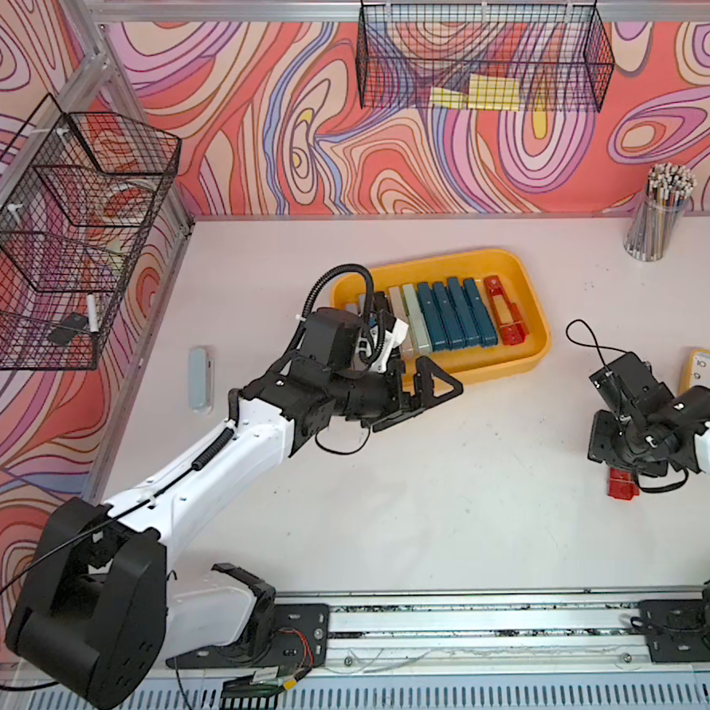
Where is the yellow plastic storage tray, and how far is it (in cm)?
(521, 272), 105.5 cm
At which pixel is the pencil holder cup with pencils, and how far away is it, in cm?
(669, 186), 102.6 cm
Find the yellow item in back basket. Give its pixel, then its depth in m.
(496, 93), 0.940 m
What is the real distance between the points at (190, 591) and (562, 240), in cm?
89.2
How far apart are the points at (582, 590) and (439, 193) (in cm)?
76.9
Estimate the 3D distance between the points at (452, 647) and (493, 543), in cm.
14.0
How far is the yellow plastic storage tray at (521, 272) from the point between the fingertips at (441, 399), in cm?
34.3
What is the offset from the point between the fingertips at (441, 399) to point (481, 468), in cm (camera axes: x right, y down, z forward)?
6.3, 12.4, 9.0
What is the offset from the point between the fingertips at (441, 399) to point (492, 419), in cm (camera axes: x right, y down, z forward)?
8.4, 6.2, 13.9
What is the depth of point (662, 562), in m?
0.82
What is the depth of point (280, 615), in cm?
75.7
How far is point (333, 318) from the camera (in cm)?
66.8
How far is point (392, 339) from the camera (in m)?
0.78
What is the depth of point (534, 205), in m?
1.26
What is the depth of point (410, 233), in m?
1.26
